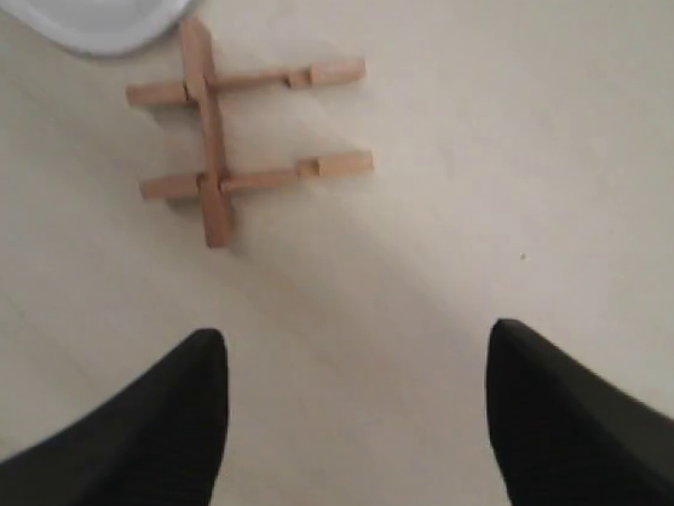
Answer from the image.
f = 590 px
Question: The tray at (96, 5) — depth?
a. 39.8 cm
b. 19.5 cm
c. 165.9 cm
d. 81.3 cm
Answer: b

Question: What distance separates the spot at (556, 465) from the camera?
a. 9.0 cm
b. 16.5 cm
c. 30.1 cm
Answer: a

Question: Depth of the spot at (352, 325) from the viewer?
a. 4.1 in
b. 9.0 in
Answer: b

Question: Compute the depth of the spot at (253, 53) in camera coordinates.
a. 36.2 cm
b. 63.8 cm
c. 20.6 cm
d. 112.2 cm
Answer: c

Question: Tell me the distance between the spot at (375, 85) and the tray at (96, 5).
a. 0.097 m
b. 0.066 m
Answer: a

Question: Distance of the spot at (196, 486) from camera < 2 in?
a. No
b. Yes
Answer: a

